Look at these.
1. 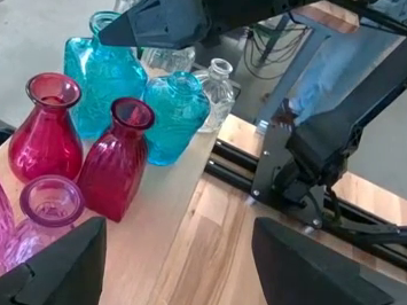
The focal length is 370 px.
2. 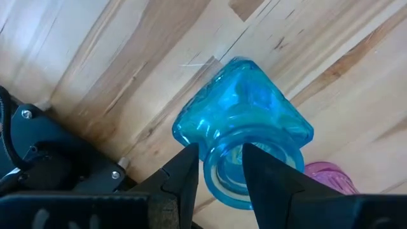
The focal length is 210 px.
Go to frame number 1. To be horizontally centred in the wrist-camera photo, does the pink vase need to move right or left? Right.
